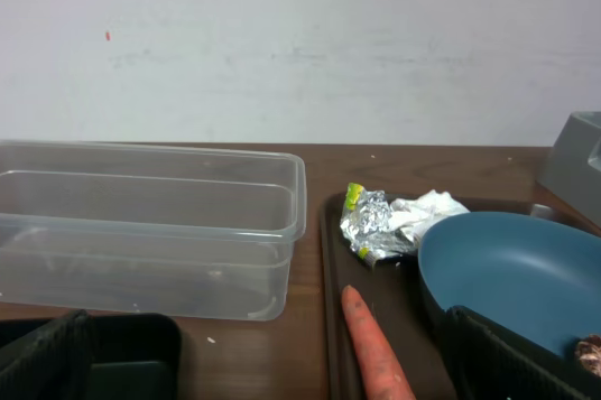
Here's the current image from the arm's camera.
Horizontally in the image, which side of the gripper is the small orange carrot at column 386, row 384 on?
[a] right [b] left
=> [a]
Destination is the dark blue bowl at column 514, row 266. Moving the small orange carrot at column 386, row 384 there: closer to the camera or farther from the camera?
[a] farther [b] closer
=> [a]
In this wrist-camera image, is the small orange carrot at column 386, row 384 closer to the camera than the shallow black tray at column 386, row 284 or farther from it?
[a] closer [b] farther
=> [a]
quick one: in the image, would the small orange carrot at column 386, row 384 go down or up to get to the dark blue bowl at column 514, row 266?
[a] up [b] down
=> [a]
